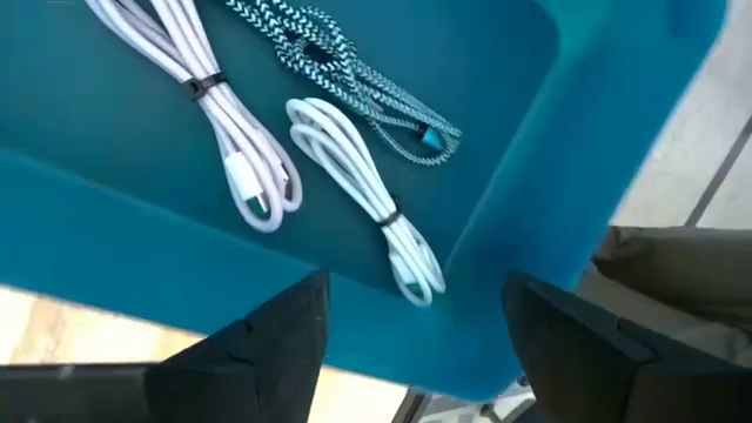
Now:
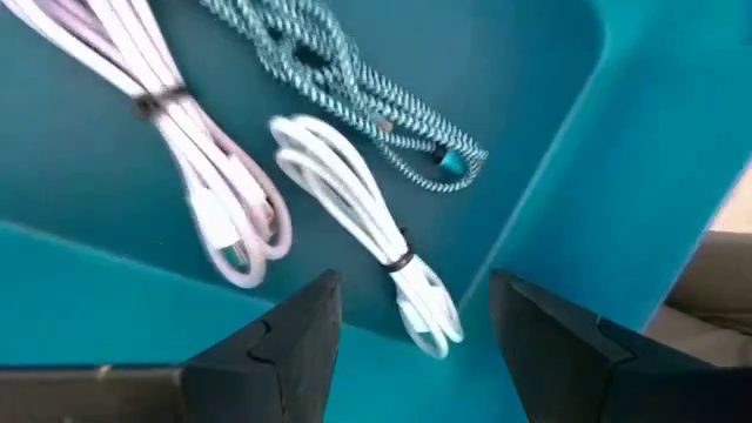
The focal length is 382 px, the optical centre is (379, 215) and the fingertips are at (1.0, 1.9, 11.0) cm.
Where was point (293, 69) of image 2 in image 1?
[303, 61]
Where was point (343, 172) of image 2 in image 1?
[343, 142]
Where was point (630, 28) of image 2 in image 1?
[581, 29]
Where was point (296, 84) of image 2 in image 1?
[306, 72]
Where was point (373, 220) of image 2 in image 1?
[368, 184]
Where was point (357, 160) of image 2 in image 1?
[354, 133]
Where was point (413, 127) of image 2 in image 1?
[397, 108]
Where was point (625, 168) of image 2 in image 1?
[576, 144]
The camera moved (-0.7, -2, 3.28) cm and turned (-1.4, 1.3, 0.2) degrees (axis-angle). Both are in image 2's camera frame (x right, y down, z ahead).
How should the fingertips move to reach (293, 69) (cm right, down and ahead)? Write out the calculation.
Match in image 1: (303, 61)
Lens distortion: small
Without the rotation = (303, 61) rotated by (1.4, -1.3, -0.2) degrees = (293, 50)
Parallax in y = 50 - 69 = -19 px
Pixels from centre = 50 - 215 = -165 px
Depth = (focal length * move down - pixels from centre * move ahead) / parallax = (382 * (-2) - (-165) * 3.28) / (-19) = (-764 - (-541.2)) / (-19) = -222.8 / (-19) = 11.7 cm
Right of the camera = (x - centre x) * depth / focal length = (293 - 379) * 11.7 / 382 = -2.6 cm
Down from the camera = (y - centre y) * depth / focal length = (69 - 215) * 11.7 / 382 = -4.5 cm
Offset = (right, down, depth) - fingertips = (-2.6, -4.5, 11.7) - (1.0, 1.9, 11.0) = (-3.6, -6.4, 0.7) cm
Would closing now pinch that exact spot? no
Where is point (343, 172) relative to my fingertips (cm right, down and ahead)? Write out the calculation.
Match in image 1: (343, 142)
Lens distortion: small
Without the rotation = (343, 142) rotated by (1.4, -1.3, -0.2) degrees = (334, 132)
Parallax in y = 132 - 172 = -40 px
Pixels from centre = 132 - 215 = -83 px
Depth = (focal length * move down - pixels from centre * move ahead) / parallax = (382 * (-2) - (-83) * 3.28) / (-40) = (-764 - (-272.24)) / (-40) = -491.76 / (-40) = 12.3 cm
Right of the camera = (x - centre x) * depth / focal length = (343 - 379) * 12.3 / 382 = -1.2 cm
Down from the camera = (y - centre y) * depth / focal length = (172 - 215) * 12.3 / 382 = -1.4 cm
Offset = (right, down, depth) - fingertips = (-1.2, -1.4, 12.3) - (1.0, 1.9, 11.0) = (-2.2, -3.3, 1.3) cm
Would closing now pinch that exact spot? no
